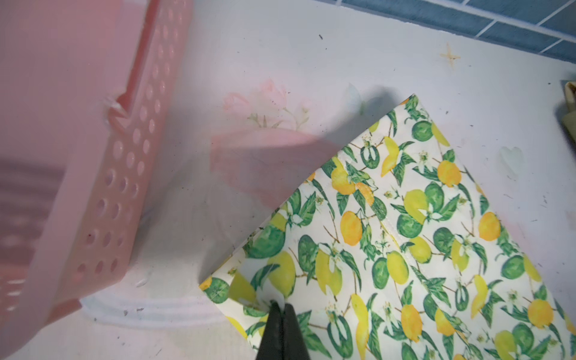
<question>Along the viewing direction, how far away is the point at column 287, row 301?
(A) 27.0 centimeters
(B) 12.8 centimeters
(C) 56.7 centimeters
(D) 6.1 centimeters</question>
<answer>B</answer>
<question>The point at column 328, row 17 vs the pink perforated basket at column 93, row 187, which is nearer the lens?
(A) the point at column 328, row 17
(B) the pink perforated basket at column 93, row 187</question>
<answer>B</answer>
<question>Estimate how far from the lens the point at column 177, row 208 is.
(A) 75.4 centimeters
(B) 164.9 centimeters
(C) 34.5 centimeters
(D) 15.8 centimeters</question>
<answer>D</answer>
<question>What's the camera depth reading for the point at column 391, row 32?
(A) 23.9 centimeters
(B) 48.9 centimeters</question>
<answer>A</answer>
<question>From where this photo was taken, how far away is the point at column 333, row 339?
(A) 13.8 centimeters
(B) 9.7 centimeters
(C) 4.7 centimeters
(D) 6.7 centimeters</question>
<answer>A</answer>
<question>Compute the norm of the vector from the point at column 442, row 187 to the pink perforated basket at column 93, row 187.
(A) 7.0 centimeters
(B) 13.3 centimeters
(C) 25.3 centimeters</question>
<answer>C</answer>
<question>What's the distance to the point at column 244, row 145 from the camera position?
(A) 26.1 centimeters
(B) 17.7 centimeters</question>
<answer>B</answer>
